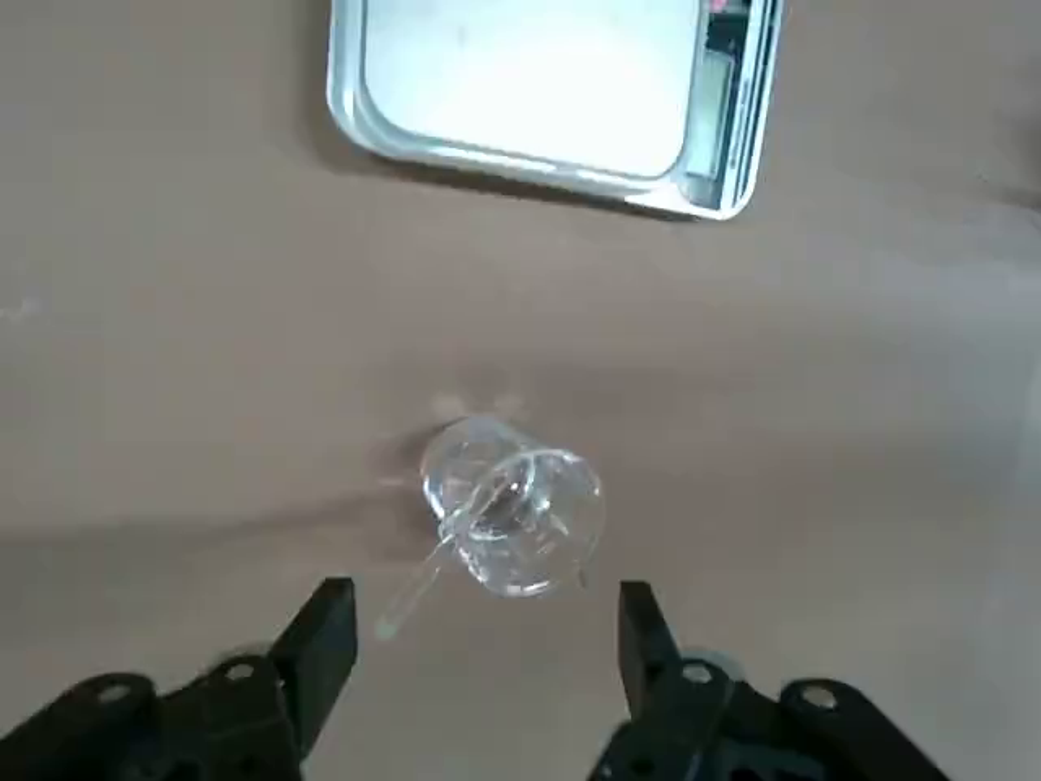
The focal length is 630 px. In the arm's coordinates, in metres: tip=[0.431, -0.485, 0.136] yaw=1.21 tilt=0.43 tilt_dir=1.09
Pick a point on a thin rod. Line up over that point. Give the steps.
Thin rod: at (436, 562)
Going straight down, the gripper lands at: (381, 464)
Gap right in the image ≈ 0.025 m
Gap up in the image ≈ -0.052 m
Image right, in the arm's axes = (cos(yaw), sin(yaw)) = (cos(1.21), sin(1.21)) = (0.353, 0.936)
Image up, in the arm's axes = (-sin(yaw), cos(yaw)) = (-0.936, 0.353)
Move = gap right × image right + gap up × image up = 0.025 × (0.353, 0.936) + (-0.052) × (-0.936, 0.353) = (0.057, 0.005) m
New position = tip + move = (0.431, -0.485) + (0.057, 0.005) = (0.488, -0.480) m
Distance to move = √(0.057² + 0.005²) = 0.057 m
Lined up before the move (within 0.02 m)? 0.057 ≥ 0.02, so no
